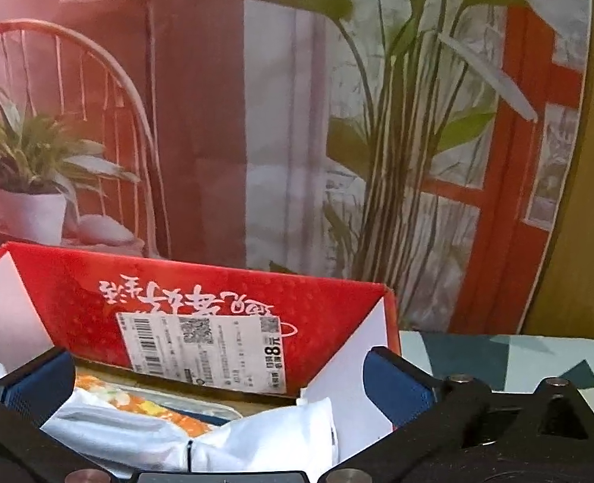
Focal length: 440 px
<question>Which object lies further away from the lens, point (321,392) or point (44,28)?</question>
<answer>Point (44,28)</answer>
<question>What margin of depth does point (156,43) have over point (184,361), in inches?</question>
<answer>4.4 inches</answer>
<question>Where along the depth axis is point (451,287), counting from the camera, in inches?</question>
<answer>21.5 inches</answer>
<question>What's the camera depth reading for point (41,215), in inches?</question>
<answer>22.7 inches</answer>
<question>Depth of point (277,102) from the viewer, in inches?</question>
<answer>18.6 inches</answer>
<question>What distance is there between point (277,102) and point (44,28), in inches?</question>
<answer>12.2 inches</answer>
